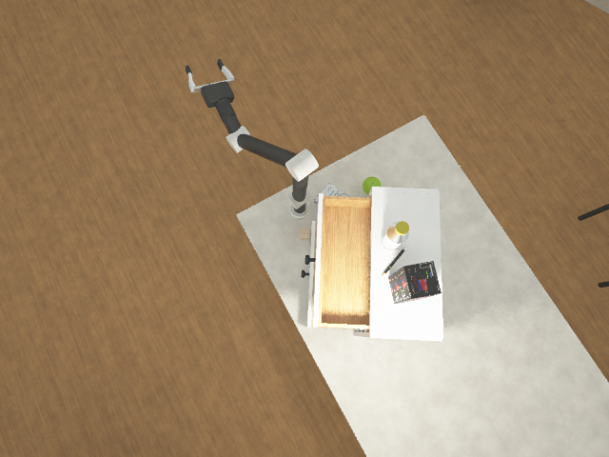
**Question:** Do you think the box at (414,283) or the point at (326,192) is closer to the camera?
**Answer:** box at (414,283)

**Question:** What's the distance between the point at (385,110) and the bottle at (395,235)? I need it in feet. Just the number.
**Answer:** 5.9

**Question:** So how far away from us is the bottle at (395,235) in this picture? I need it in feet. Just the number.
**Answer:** 3.2

